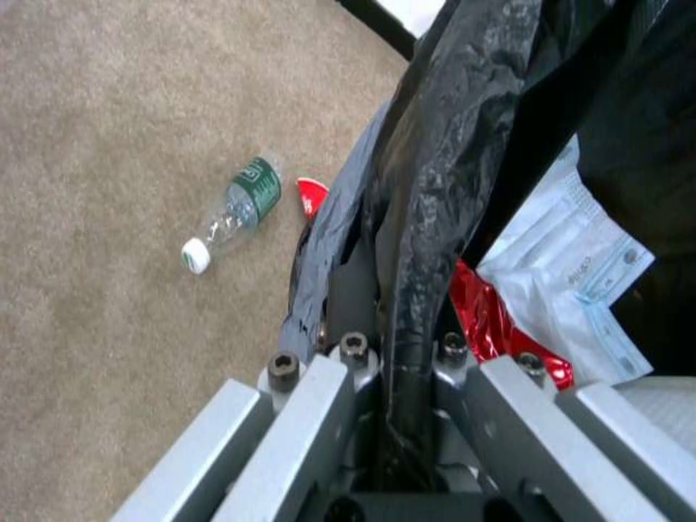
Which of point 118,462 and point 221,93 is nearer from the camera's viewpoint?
point 118,462

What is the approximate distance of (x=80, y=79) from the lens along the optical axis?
464 millimetres

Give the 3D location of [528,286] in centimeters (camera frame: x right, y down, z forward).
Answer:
(11.4, 1.3, 22.1)

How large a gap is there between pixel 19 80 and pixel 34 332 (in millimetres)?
241

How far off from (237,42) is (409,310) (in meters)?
0.653

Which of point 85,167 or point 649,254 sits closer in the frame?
point 649,254

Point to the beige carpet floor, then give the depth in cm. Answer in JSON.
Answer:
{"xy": [109, 217], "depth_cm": 43.0}

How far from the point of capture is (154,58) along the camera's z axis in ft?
1.748

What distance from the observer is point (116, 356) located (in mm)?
389

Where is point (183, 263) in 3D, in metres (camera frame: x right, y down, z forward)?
(-0.215, 0.005, 0.460)

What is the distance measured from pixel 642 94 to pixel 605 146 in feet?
0.092

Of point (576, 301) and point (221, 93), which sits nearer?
point (576, 301)

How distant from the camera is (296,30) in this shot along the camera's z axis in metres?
0.727

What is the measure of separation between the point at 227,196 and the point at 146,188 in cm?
10.2

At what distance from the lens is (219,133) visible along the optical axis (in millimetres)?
552

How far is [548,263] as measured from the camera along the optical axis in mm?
222

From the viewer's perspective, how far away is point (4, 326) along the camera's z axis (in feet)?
1.146

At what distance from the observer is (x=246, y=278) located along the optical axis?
50.0 cm

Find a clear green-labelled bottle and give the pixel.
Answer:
[236, 210]
